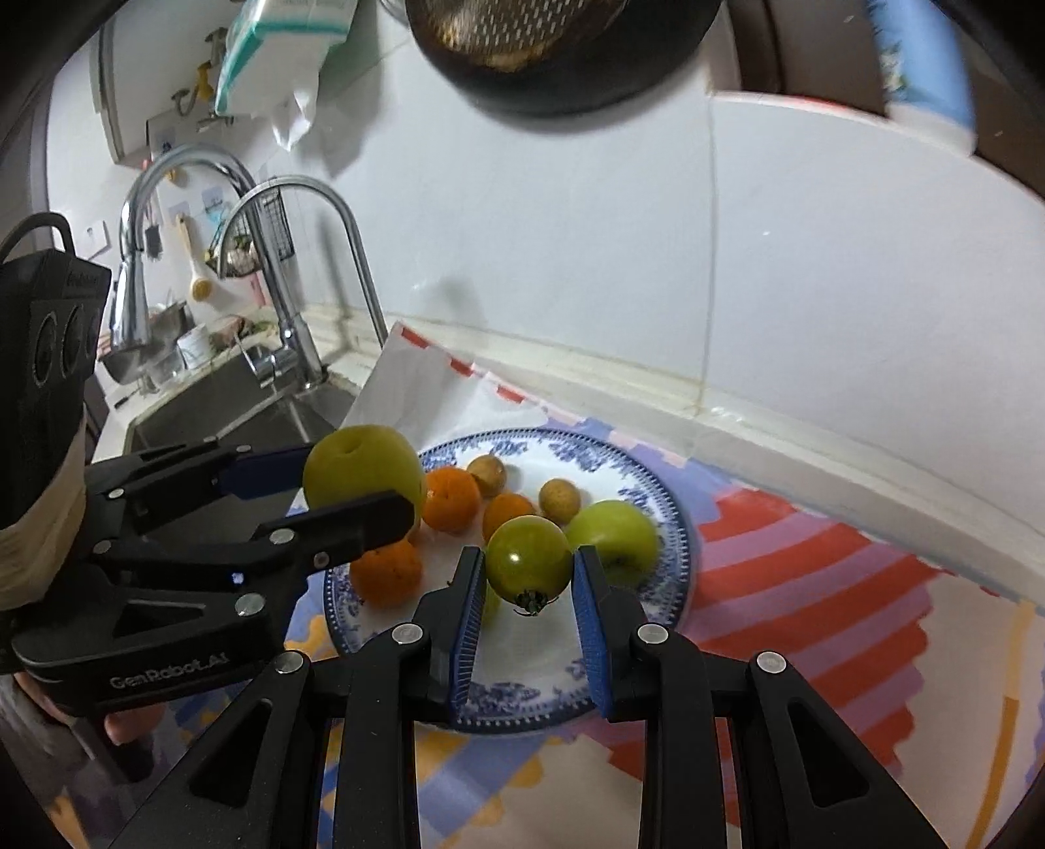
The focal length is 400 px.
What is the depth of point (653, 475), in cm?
25.7
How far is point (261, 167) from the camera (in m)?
0.479
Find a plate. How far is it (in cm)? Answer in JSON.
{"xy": [653, 483], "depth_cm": 25.2}
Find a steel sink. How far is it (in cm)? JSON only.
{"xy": [216, 425], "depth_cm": 49.2}
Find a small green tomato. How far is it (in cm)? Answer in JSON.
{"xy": [529, 558], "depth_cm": 11.2}
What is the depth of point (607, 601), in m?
0.090
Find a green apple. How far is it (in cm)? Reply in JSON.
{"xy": [614, 542], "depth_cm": 18.4}
